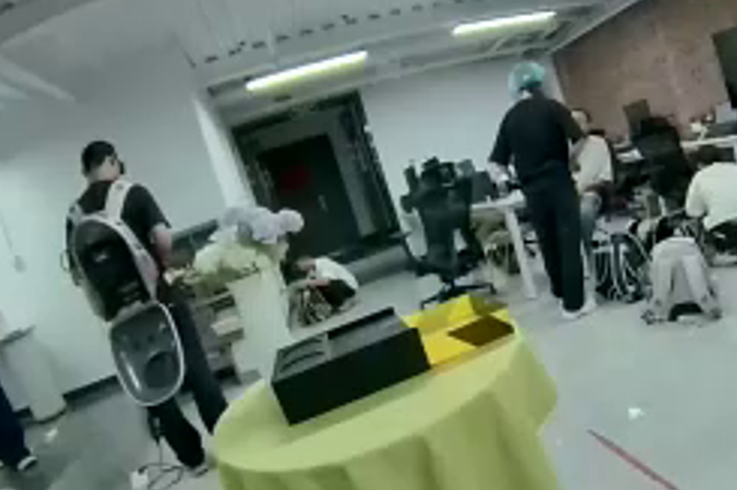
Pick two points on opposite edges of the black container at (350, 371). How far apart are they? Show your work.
True size ≈ 25.3 cm
Opposite edges: (272, 390), (417, 332)
Size in pixels = √((417 − 272)² + (390 − 332)²) = 156 px
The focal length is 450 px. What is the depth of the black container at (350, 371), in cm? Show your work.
Depth = focal length × true size / size in pixels = 450 × 25.3 / 156 = 73.0 cm
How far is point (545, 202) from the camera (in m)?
2.644
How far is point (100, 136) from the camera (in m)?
3.223
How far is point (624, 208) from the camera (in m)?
4.920
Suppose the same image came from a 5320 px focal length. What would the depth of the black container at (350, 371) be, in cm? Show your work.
Depth = focal length × true size / size in pixels = 5320 × 25.3 / 156 = 862.8 cm
